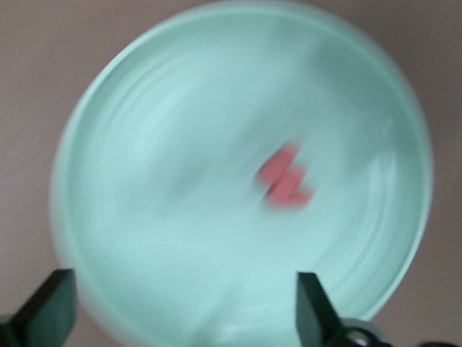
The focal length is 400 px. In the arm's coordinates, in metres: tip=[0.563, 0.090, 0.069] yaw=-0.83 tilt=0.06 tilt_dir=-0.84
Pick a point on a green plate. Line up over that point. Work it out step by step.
Green plate: pixel (185, 260)
Spot straight below the gripper: (187, 227)
Gap right in the picture ≈ -0.002 m
Gap up in the picture ≈ -0.020 m
Picture right, in the arm's axes = (cos(yaw), sin(yaw)) = (cos(-0.83), sin(-0.83)) = (0.675, -0.738)
Picture up, in the arm's axes = (-sin(yaw), cos(yaw)) = (0.738, 0.675)
Move = gap right × picture right + gap up × picture up = -0.002 × (0.675, -0.738) + (-0.020) × (0.738, 0.675) = (-0.016, -0.012) m
Goal = tip + move = (0.563, 0.090) + (-0.016, -0.012) = (0.547, 0.078) m
Length of the move = √((-0.016)² + (-0.012)²) = 0.02000 m
Lined up already (within 0.02 m)? 0.02000 ≥ 0.02, so no
